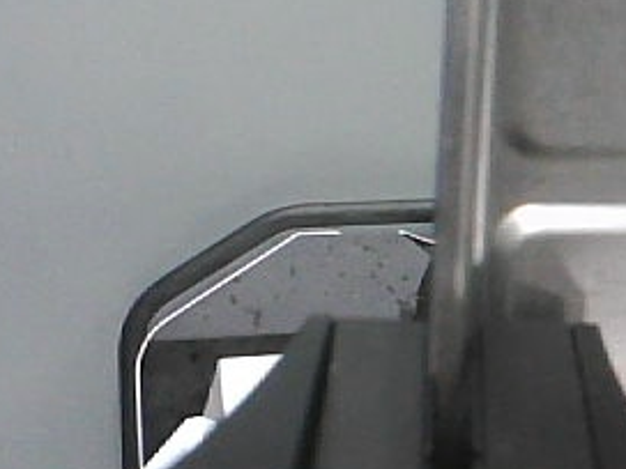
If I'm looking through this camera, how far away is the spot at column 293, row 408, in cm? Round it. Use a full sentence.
From the lens, the spot at column 293, row 408 is about 10 centimetres away.
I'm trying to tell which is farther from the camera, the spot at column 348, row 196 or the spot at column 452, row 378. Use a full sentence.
Of the spot at column 348, row 196 and the spot at column 452, row 378, the one with the larger depth is the spot at column 348, row 196.
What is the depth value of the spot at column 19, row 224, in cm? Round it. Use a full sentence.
The image puts the spot at column 19, row 224 at a depth of 95 centimetres.
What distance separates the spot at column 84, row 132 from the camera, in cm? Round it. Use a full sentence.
In camera coordinates, the spot at column 84, row 132 has a depth of 92 centimetres.
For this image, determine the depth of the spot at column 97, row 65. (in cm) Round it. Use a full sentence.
The z-distance from the camera to the spot at column 97, row 65 is 91 centimetres.
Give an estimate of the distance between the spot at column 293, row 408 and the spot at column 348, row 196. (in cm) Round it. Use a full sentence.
The vector from the spot at column 293, row 408 to the spot at column 348, row 196 has a length of 89 centimetres.
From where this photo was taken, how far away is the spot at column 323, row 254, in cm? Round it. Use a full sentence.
The spot at column 323, row 254 has a depth from the camera of 96 centimetres.
